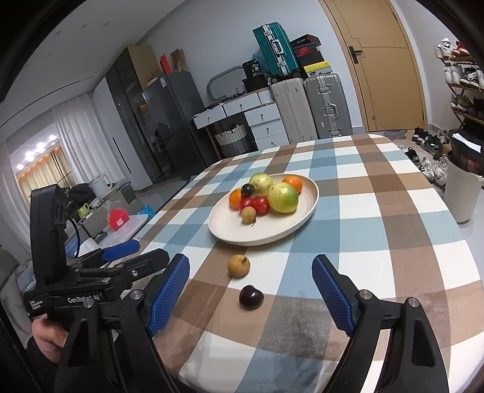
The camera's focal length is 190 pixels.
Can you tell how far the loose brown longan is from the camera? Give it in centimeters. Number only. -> 21.9
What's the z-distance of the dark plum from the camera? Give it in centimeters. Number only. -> 17.8
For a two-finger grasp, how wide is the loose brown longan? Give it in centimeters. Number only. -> 2.9
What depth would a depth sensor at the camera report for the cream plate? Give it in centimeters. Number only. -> 30.4
